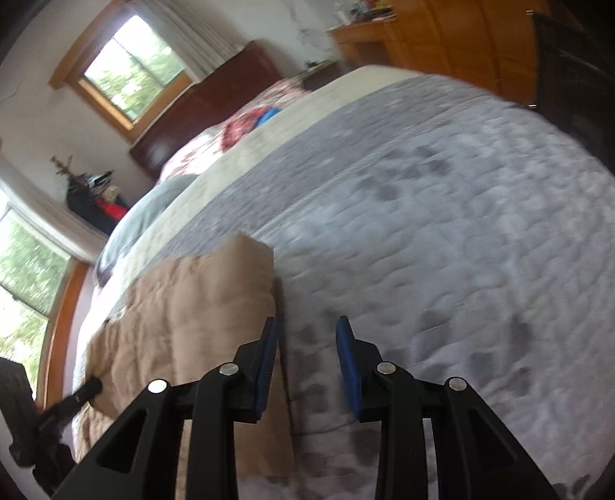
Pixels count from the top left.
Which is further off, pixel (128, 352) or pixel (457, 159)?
pixel (128, 352)
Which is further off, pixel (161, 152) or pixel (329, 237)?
pixel (161, 152)
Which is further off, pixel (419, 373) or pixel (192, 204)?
pixel (192, 204)
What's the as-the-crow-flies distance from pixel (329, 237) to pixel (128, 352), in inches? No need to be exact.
12
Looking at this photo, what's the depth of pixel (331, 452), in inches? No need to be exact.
5
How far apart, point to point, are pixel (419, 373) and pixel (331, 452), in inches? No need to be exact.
3
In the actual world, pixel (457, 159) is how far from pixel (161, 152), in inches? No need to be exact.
108
